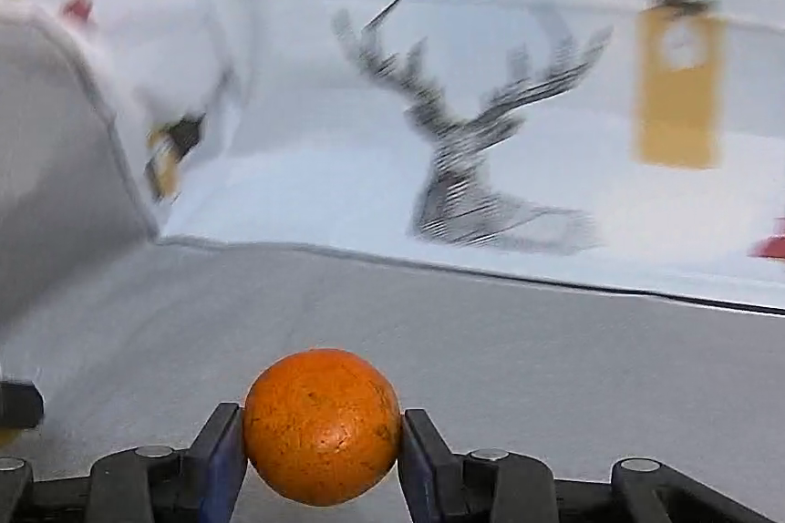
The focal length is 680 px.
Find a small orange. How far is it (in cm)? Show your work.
Location: (322, 418)
Edges: (321, 349), (321, 506)
Size in pixels = 506 − 349 = 157 px
Physical size ≈ 3.3 cm
Distance from the camera = focal length × physical size ÷ size in pixels = 680 × 3.3 ÷ 157 = 14.3 cm
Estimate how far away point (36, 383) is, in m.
0.362
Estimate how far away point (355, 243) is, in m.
0.453
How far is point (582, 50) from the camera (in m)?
0.455
